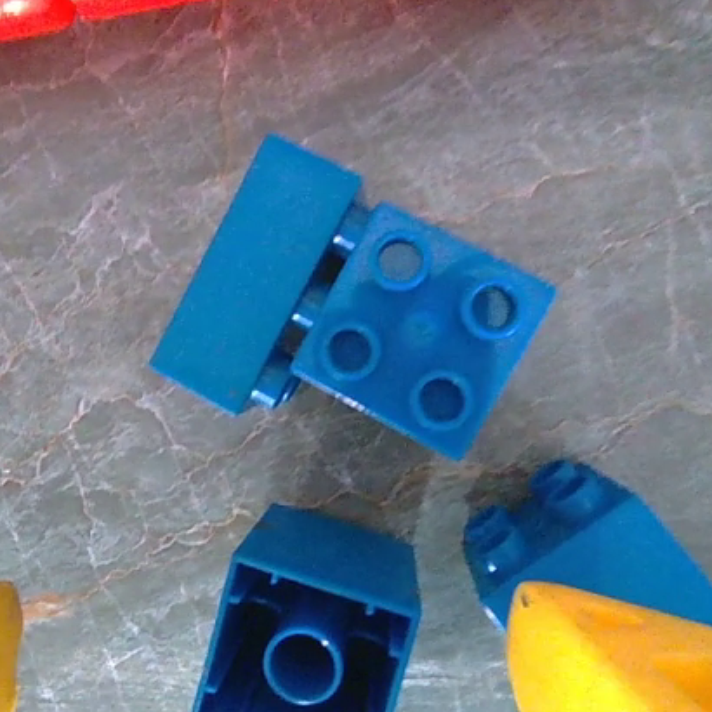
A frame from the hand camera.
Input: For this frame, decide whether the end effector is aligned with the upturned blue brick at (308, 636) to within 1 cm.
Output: no
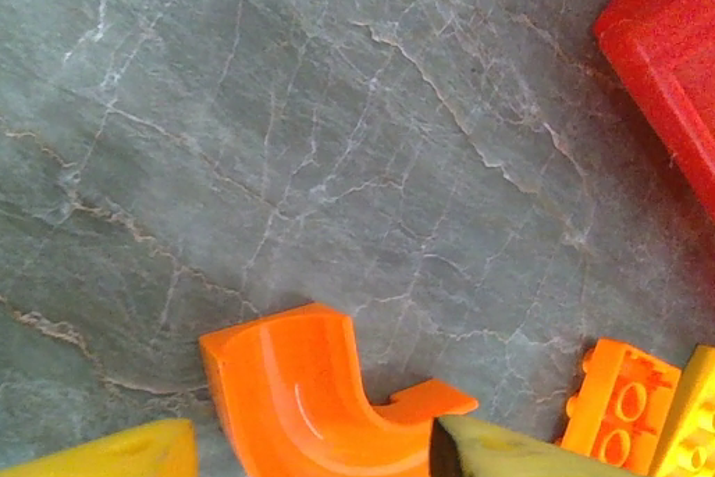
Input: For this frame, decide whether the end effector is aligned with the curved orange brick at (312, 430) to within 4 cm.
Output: yes
